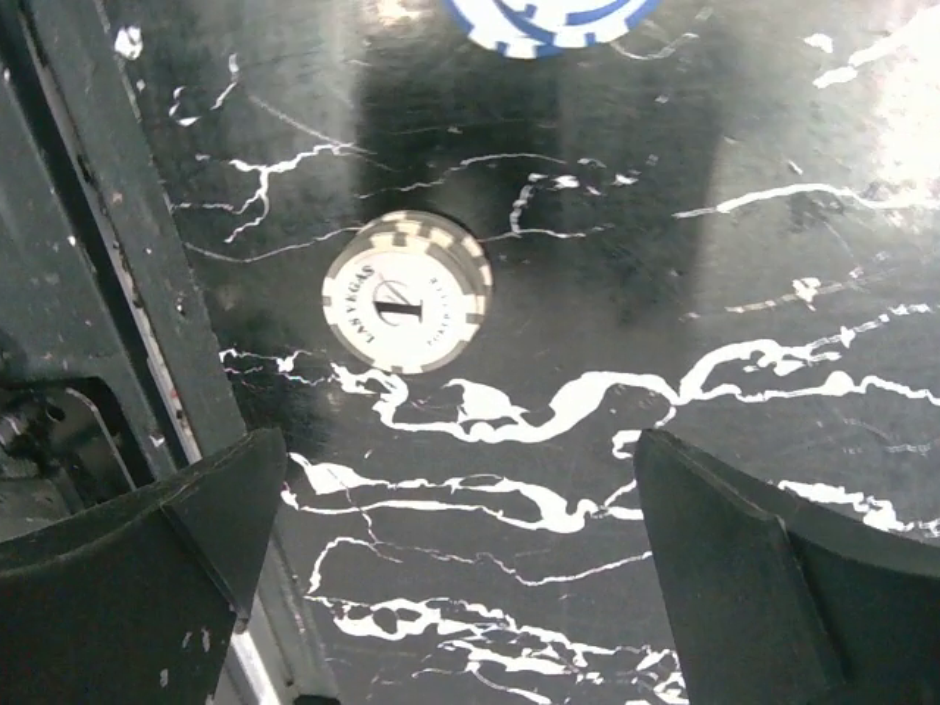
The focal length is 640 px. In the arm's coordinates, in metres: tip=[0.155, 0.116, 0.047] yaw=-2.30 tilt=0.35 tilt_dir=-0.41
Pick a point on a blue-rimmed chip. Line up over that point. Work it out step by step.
Blue-rimmed chip: at (494, 33)
Where the gripper would land: (473, 357)
Offset right in the image ≈ 0.005 m
Offset up in the image ≈ 0.083 m
Image right, in the arm's axes = (cos(yaw), sin(yaw)) = (cos(-2.30), sin(-2.30)) = (-0.666, -0.746)
Image up, in the arm's axes = (-sin(yaw), cos(yaw)) = (0.746, -0.666)
Move = offset right × image right + offset up × image up = 0.005 × (-0.666, -0.746) + 0.083 × (0.746, -0.666) = (0.059, -0.059) m
Goal = tip + move = (0.155, 0.116) + (0.059, -0.059) = (0.214, 0.057) m
Length of the move = √(0.059² + (-0.059)²) = 0.083 m
Lined up already (within 0.02 m)? 0.083 ≥ 0.02, so no
